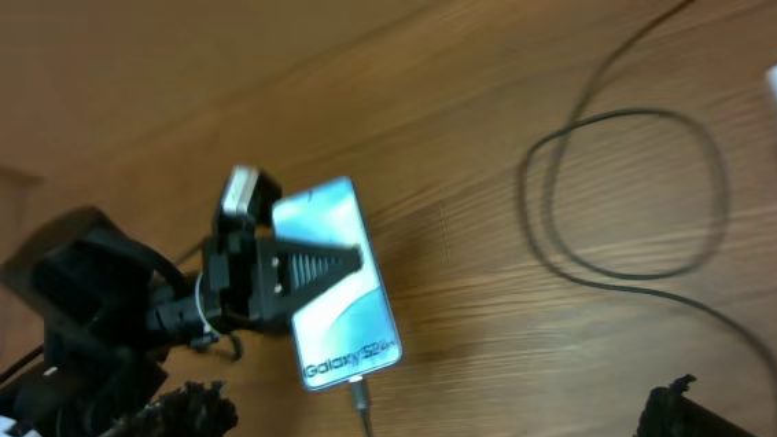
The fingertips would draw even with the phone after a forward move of 197 mm.
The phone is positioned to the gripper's left.
